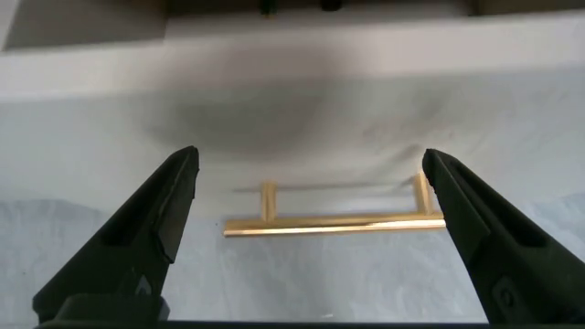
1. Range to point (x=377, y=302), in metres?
0.591 m
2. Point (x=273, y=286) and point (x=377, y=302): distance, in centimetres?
21.3 cm
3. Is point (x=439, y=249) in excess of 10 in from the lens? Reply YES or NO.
YES
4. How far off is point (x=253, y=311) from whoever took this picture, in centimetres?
61.3 cm
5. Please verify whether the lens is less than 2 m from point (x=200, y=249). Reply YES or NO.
YES
